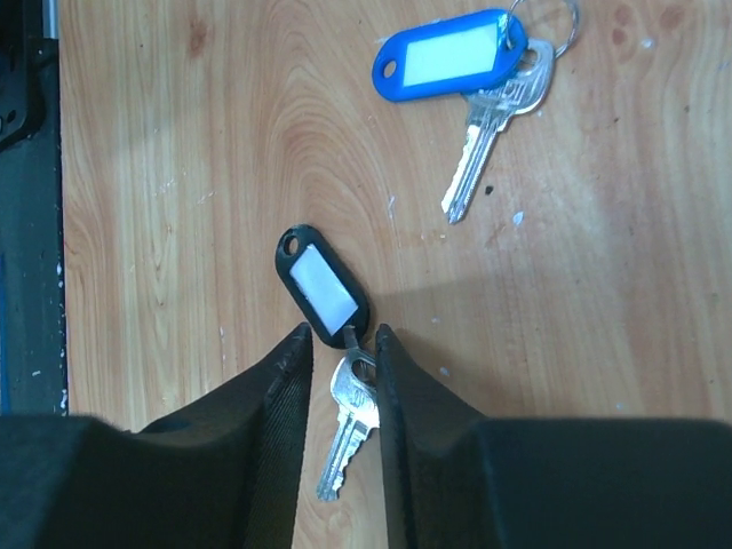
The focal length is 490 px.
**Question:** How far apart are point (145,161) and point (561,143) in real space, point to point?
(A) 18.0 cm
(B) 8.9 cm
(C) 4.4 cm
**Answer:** A

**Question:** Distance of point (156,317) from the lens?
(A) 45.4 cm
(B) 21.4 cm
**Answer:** B

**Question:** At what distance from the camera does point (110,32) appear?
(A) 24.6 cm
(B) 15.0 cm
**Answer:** A

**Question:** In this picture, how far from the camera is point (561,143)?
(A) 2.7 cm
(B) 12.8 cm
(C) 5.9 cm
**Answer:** B

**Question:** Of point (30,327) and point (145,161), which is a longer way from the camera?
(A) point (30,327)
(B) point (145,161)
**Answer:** A

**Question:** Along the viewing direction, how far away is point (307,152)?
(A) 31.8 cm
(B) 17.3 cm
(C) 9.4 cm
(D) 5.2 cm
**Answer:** B

